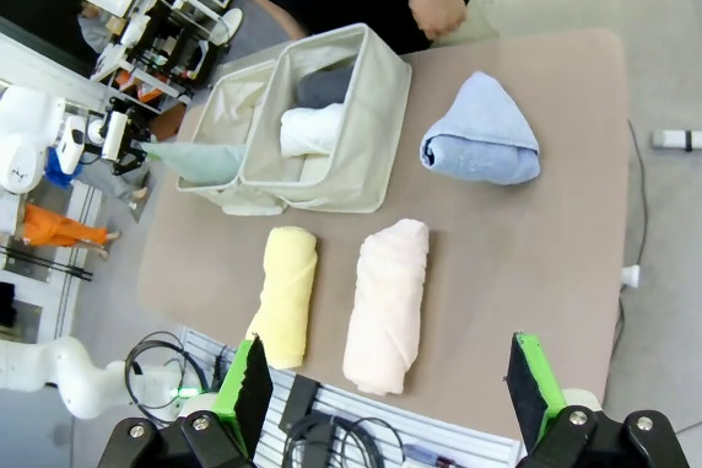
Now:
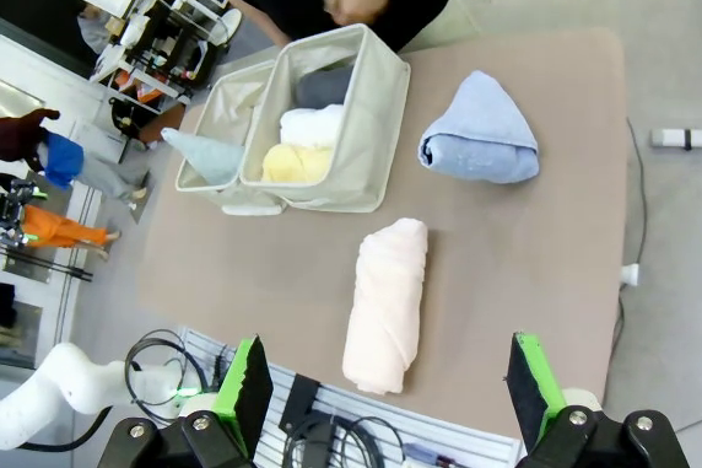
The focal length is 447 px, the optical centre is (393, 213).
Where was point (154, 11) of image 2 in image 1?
[154, 11]
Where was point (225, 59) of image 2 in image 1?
[225, 59]
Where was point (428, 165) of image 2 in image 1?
[430, 165]
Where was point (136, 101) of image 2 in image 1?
[137, 100]
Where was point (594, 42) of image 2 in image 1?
[596, 43]
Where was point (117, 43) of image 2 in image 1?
[117, 42]
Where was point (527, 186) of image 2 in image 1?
[528, 187]
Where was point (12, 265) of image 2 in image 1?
[13, 265]
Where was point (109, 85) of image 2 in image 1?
[110, 84]
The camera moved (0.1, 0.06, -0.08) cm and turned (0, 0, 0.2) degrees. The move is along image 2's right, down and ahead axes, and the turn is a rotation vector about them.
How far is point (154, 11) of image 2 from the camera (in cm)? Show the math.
Same point in image 1: (154, 11)
Lens distortion: too large to triangulate
Depth by eye ≈ 301.3 cm
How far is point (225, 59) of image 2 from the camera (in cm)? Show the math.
Same point in image 1: (225, 59)
Lens distortion: too large to triangulate
Depth by eye ≈ 307.8 cm
